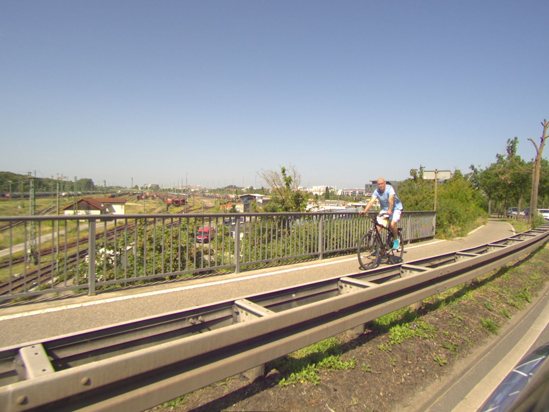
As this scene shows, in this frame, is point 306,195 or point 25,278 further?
point 25,278

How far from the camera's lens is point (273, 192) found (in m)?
15.6

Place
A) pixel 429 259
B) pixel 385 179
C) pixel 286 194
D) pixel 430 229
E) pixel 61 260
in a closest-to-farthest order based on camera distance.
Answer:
pixel 61 260 → pixel 385 179 → pixel 429 259 → pixel 430 229 → pixel 286 194

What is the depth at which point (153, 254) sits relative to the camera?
6400 millimetres

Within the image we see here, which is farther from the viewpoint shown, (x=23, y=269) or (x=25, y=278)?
(x=23, y=269)

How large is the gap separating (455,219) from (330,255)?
31.1 feet

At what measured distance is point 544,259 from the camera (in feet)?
29.4

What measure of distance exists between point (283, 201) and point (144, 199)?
206 feet

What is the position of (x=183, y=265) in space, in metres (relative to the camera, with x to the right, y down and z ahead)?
(-10.63, 6.74, 39.28)

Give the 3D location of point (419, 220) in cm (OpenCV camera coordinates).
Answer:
(475, 45, 1157)

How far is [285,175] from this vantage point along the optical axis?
1570 cm

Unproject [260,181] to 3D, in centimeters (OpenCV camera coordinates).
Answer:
(-66, -113, 1607)

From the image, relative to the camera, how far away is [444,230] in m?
14.1

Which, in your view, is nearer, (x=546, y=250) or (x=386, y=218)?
(x=386, y=218)

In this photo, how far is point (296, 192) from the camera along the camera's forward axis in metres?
14.9

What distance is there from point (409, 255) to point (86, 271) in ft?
90.7

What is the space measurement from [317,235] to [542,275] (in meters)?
4.43

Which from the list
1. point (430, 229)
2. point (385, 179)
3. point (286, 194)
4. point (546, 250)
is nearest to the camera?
point (385, 179)

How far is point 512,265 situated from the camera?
7629 mm

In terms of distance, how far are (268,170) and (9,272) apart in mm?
36031

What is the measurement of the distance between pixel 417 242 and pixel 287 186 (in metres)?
6.22

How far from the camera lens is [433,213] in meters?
12.5

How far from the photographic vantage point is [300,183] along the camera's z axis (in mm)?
14827
